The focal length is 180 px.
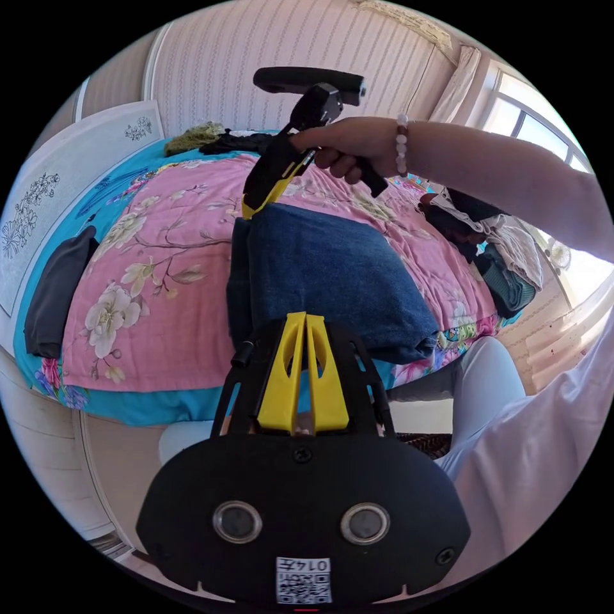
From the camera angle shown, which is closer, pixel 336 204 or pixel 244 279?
pixel 244 279

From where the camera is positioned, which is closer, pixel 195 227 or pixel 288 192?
pixel 195 227

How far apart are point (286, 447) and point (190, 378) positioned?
235mm

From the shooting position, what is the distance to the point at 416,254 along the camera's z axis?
0.438m

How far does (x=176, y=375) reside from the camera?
20.5cm

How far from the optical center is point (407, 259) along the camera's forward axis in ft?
1.393

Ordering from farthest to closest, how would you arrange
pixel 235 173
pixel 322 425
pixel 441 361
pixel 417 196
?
pixel 417 196 → pixel 235 173 → pixel 441 361 → pixel 322 425

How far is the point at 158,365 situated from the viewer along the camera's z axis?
19.9 centimetres

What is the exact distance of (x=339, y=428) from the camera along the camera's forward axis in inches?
2.36

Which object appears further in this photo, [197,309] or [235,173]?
[235,173]

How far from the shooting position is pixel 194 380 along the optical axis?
0.697ft

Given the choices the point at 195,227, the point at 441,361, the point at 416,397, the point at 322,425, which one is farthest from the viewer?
the point at 416,397

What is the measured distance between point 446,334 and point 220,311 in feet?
1.553

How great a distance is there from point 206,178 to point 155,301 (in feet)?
1.536

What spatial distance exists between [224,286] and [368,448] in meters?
0.287

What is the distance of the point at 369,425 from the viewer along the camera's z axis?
58mm

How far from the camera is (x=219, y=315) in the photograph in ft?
0.816

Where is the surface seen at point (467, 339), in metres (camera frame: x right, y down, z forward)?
(0.481, 0.079, 0.421)

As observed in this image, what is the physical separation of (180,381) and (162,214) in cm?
41.4

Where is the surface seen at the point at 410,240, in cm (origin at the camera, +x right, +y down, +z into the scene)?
(30.2, -21.9, 46.8)

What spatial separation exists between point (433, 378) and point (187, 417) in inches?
28.18

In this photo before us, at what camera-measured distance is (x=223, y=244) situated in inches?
12.01

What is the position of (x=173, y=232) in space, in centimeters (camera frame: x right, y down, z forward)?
(-29.2, -17.1, 29.2)
